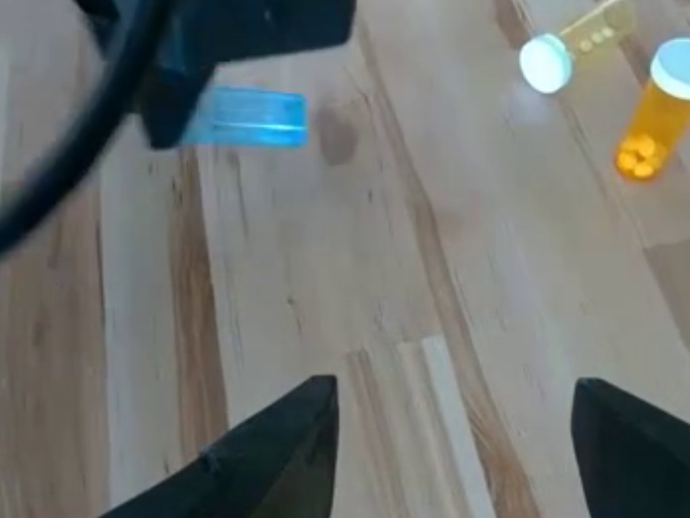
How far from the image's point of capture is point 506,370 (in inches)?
9.73

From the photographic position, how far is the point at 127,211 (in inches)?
11.71

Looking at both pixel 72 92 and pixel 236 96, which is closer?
pixel 236 96

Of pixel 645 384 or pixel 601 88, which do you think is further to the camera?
pixel 601 88

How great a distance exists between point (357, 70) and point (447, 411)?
0.597ft

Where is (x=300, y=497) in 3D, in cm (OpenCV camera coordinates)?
(-0.5, 2.9, 7.7)

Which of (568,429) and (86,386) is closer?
(568,429)

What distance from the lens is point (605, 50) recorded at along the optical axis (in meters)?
0.326

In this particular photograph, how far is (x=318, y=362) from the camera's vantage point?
25.5cm

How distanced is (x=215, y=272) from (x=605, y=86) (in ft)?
0.695

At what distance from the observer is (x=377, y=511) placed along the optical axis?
224 millimetres

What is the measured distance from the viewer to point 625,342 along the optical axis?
0.817 ft

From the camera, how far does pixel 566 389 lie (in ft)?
0.790

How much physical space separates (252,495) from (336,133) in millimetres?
261

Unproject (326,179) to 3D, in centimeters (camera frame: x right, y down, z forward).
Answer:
(-0.8, -3.6, 30.0)

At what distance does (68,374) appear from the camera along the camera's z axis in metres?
0.259

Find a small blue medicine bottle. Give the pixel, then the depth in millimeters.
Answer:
(248,118), 284 millimeters

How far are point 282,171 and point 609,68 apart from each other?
176mm
